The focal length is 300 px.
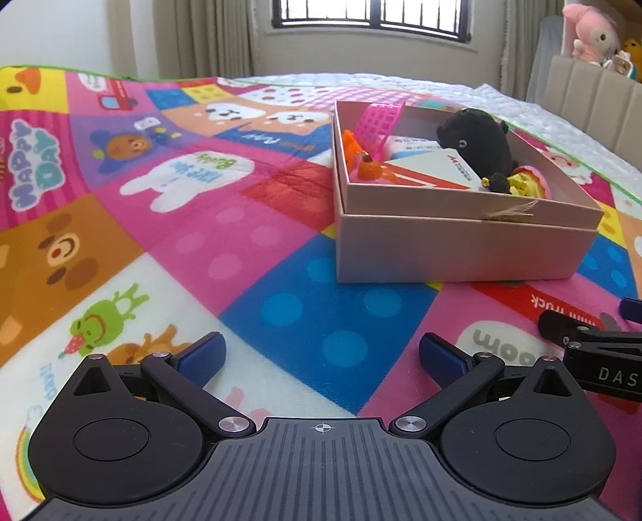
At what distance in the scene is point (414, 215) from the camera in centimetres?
15.0

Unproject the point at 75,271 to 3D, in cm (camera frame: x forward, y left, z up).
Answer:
(18.9, 20.7, -0.5)

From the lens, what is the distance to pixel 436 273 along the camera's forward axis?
0.175 metres

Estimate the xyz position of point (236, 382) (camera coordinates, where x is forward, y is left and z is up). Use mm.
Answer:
(130, 41, -55)

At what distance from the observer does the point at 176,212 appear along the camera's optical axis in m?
0.244

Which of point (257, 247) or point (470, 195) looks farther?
point (257, 247)

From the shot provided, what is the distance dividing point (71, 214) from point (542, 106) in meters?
1.730

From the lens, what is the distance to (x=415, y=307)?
16.8cm

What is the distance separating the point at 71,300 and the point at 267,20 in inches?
80.08

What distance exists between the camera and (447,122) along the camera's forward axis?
239 millimetres

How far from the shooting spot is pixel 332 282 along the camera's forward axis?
0.183m

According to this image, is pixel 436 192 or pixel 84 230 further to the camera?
pixel 84 230

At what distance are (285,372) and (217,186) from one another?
207 mm

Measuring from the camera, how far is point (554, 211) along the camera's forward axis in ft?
0.467

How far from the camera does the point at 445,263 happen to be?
17.0 cm

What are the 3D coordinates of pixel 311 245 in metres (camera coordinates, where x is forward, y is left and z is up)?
(0.208, 0.007, 0.014)

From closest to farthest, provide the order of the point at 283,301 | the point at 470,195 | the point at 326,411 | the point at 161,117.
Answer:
the point at 326,411, the point at 470,195, the point at 283,301, the point at 161,117

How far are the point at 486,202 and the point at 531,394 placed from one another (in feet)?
0.368

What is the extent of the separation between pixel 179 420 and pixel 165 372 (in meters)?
0.028

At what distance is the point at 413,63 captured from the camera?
1629mm

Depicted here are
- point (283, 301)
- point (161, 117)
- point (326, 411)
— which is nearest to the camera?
point (326, 411)

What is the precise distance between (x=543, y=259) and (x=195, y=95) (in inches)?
26.87

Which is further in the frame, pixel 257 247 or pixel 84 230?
pixel 84 230
